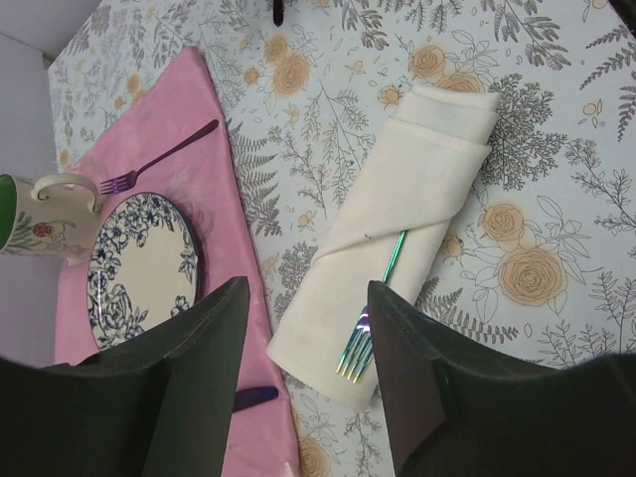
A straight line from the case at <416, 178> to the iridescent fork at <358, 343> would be 13.1 cm long.
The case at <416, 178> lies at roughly 27.7 cm from the camera.
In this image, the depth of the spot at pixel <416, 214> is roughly 27.6 cm.
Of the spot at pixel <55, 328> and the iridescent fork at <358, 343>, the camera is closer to the iridescent fork at <358, 343>.
